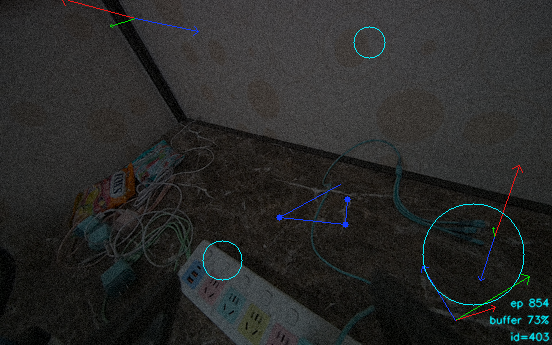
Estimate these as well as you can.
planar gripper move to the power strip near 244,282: left by 0.045 m; down by 0.185 m
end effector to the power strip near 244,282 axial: 0.129 m
